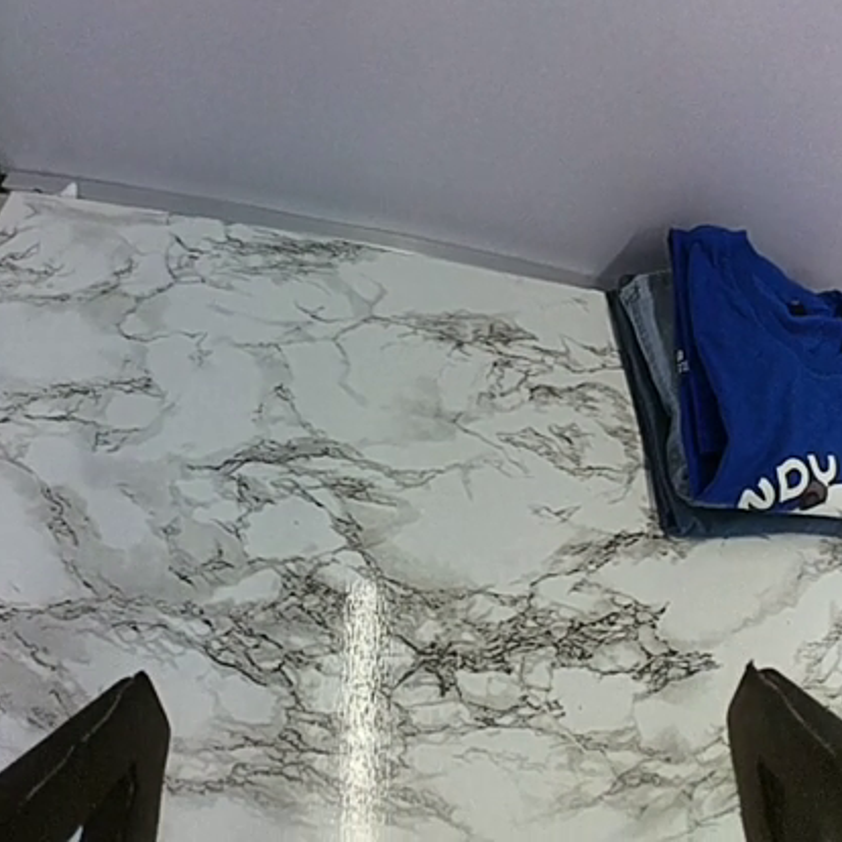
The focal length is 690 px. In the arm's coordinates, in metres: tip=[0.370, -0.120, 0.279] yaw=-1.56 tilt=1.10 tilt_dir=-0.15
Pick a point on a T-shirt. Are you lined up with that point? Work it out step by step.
T-shirt: at (792, 409)
Where the gripper would land if it went straight down: (294, 780)
Error right in the image ≈ 0.316 m
Error up in the image ≈ 0.229 m
Image right, in the arm's axes = (cos(yaw), sin(yaw)) = (cos(-1.56), sin(-1.56)) = (0.011, -1.000)
Image up, in the arm's axes = (-sin(yaw), cos(yaw)) = (1.000, 0.011)
Move = error right × image right + error up × image up = 0.316 × (0.011, -1.000) + 0.229 × (1.000, 0.011) = (0.232, -0.313) m
Goal = tip + move = (0.370, -0.120) + (0.232, -0.313) = (0.602, -0.433) m
Distance to move = √(0.232² + (-0.313)²) = 0.390 m
Lined up (within 0.02 m)? 0.390 ≥ 0.02, so no
